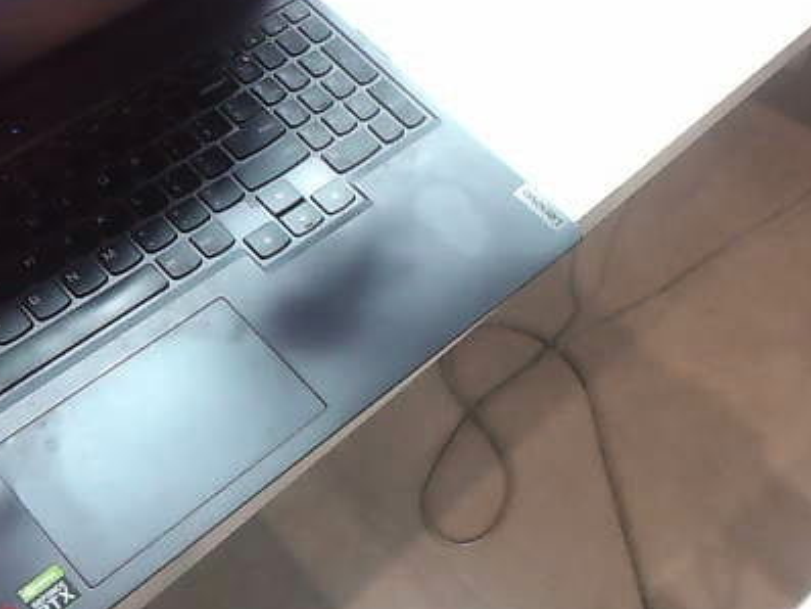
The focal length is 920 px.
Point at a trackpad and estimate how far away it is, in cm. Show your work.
Pixel: (141, 446)
Endpoints: (39, 521), (267, 347)
Size in the image = sqrt((267 - 39)^2 + (521 - 347)^2) = 287 px
Actual size ≈ 11.7 cm
Depth = focal length * actual size / size in the image = 920 * 11.7 / 287 = 37.5 cm
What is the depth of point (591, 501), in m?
1.225
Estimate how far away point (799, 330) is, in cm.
138.2
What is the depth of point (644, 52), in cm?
55.4
